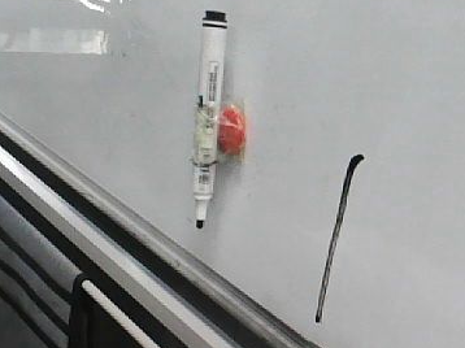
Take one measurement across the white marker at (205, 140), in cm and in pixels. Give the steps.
Actual size ≈ 13.7 cm
Opposite edges: (199, 228), (215, 11)
Size in pixels = √((215 - 199)² + (228 - 11)²) = 218 px
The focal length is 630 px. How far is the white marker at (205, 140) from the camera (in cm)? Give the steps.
Depth = focal length × actual size / size in pixels = 630 × 13.7 / 218 = 39.6 cm
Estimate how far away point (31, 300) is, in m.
0.73
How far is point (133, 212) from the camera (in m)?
0.54
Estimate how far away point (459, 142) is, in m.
0.30
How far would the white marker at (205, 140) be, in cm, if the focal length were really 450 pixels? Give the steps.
Depth = focal length × actual size / size in pixels = 450 × 13.7 / 218 = 28.3 cm
